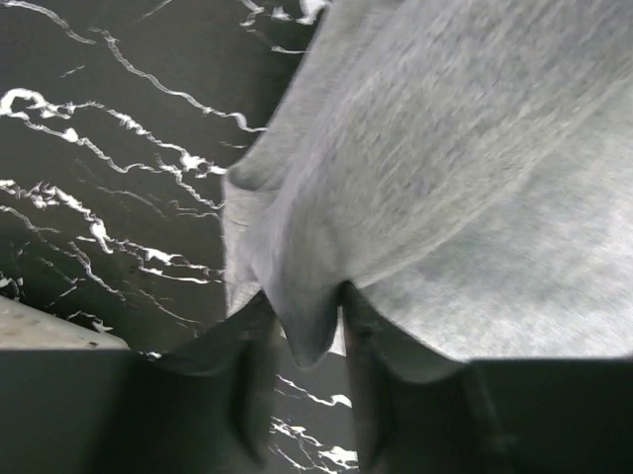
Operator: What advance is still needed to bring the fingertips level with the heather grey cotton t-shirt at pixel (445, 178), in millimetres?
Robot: 11 millimetres.
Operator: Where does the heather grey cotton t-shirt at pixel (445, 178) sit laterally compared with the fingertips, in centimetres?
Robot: Right by 4 centimetres.
